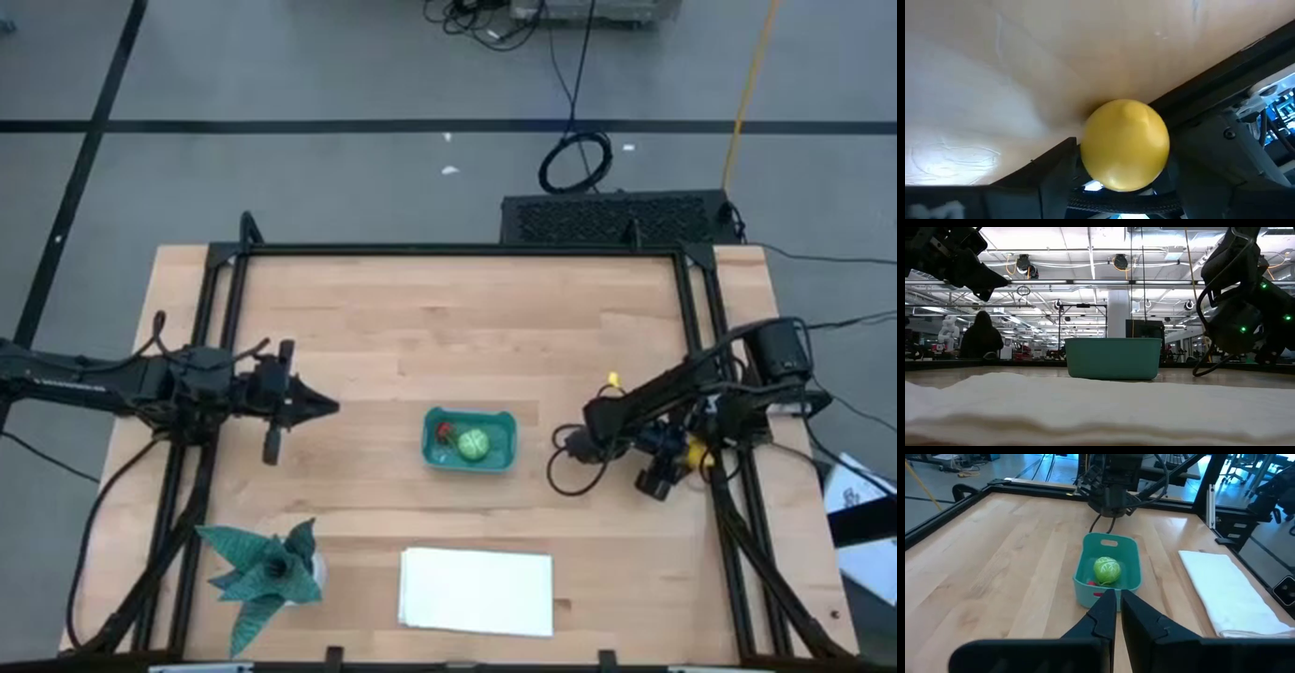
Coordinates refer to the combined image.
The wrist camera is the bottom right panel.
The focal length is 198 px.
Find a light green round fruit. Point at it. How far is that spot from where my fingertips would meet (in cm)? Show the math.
Where the fingertips would meet: pixel (1119, 599), depth ≈ 11.0 cm
Light green round fruit: pixel (1107, 569), depth ≈ 33.0 cm
Ahead = object depth - fingertip depth = 33.0 - 11.0 = 22.0 cm
Right of the fingertips ≈ 0.0 cm
Down from the fingertips ≈ -1.2 cm
Total distance = √(ahead² + right² + down²) = √(22.0² + 0.0² + (-1.2)²) = 22.0 cm
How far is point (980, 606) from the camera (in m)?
0.29
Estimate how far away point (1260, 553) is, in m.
2.20
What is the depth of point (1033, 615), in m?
0.29
